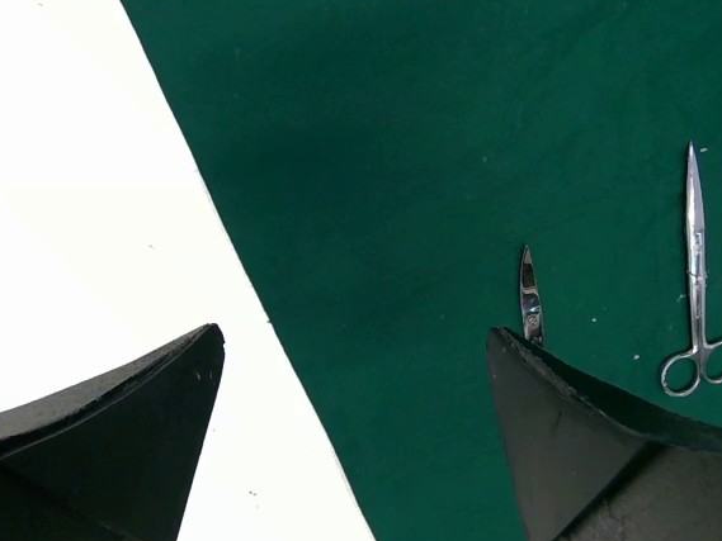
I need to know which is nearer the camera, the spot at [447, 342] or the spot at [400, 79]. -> the spot at [400, 79]
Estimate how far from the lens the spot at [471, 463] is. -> about 0.311 metres
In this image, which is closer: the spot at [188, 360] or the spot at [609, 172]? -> the spot at [188, 360]
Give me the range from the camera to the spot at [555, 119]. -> about 0.246 metres
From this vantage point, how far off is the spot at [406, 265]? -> about 0.263 metres
